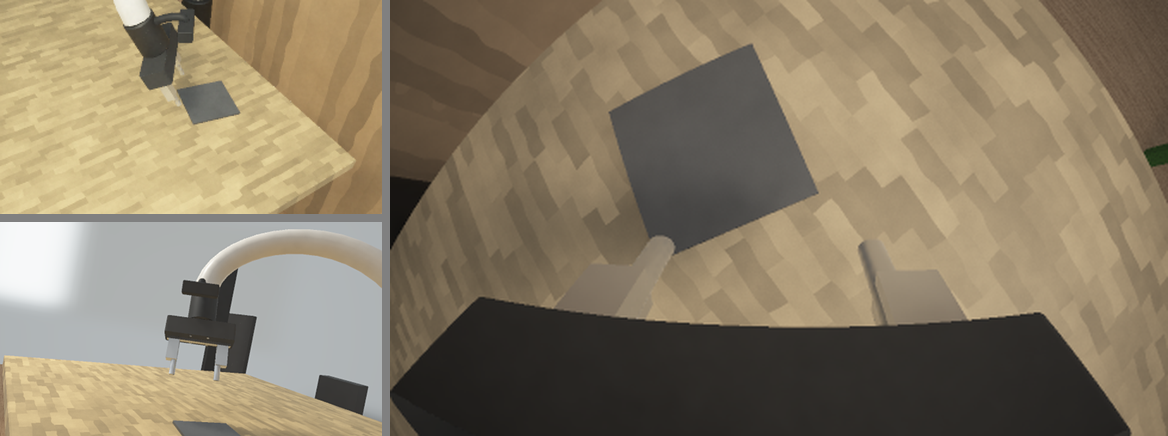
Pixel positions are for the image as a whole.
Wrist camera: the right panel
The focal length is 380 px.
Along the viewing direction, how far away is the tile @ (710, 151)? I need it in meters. 0.233 meters
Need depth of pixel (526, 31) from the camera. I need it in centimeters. 53.7 centimeters
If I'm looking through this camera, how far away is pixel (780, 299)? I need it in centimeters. 23.1 centimeters
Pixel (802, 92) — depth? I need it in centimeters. 23.4 centimeters
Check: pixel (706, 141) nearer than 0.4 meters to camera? yes
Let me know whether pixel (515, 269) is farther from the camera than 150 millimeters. yes
